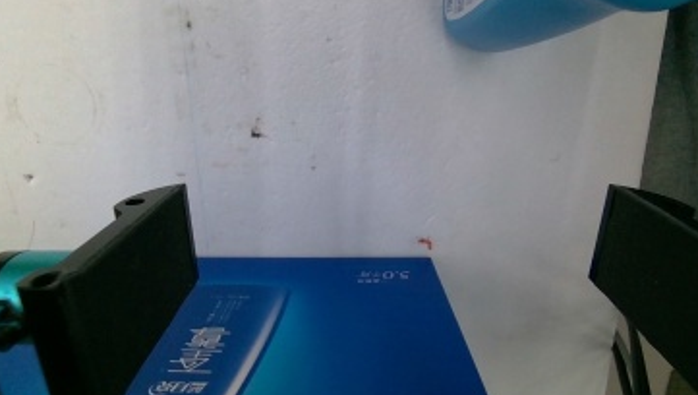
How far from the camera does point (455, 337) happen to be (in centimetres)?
20.5

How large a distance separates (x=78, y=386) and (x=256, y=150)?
0.719 feet

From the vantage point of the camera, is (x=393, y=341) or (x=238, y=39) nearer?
(x=393, y=341)

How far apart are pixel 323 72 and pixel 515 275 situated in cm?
19.4

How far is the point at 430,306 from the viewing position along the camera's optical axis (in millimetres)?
231

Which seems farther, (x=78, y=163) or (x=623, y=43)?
(x=78, y=163)

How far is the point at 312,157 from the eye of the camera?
27.5cm

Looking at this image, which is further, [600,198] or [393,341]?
[600,198]

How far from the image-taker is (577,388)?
1.065 feet

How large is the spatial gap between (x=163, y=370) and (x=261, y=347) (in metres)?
0.042

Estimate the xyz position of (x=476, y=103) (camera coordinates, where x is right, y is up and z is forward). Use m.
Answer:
(0.082, 0.060, 0.266)

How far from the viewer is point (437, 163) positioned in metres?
0.277

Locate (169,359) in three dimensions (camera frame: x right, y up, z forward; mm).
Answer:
(-79, -71, 187)

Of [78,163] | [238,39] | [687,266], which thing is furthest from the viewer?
[78,163]

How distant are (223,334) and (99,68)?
18.3 centimetres

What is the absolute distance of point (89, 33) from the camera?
0.837 ft

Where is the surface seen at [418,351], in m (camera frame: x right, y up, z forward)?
(0.032, -0.071, 0.194)

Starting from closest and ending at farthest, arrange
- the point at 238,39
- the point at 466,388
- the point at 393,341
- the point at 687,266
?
the point at 687,266 → the point at 466,388 → the point at 393,341 → the point at 238,39

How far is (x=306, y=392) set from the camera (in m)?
0.169

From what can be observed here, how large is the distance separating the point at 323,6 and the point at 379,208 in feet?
0.432

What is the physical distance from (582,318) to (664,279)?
26.8cm

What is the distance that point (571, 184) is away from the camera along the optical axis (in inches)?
11.06

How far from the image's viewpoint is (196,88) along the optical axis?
0.264m
